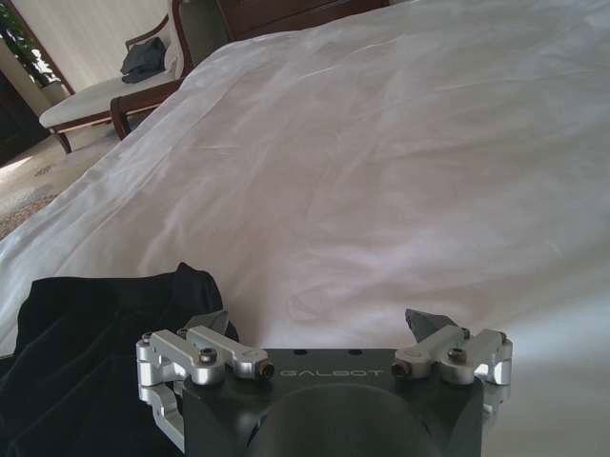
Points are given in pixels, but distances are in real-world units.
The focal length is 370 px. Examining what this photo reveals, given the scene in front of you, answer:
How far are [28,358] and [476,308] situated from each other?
0.331 meters

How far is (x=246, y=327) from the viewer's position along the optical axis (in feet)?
1.050

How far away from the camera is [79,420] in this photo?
21.9 cm

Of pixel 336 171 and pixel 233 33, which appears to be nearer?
pixel 336 171

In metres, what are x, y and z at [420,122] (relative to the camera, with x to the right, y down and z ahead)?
(0.156, -0.141, 0.481)

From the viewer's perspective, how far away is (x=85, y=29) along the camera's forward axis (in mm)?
3441

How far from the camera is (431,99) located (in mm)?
516

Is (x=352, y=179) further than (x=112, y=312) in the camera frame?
Yes

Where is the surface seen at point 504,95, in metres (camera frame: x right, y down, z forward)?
(0.259, -0.172, 0.468)

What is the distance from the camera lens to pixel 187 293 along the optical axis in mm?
303

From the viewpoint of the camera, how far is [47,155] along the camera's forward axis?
3.737 meters

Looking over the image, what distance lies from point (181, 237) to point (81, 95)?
3.683 metres

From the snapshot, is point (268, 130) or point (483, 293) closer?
point (483, 293)

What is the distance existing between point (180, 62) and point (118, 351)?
2.844 metres

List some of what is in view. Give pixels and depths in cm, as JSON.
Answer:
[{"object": "clothes", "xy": [87, 333], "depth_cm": 30.7}]

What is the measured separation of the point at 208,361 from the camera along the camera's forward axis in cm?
12.5

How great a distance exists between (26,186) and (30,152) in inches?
46.66

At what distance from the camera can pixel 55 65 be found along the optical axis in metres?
3.750
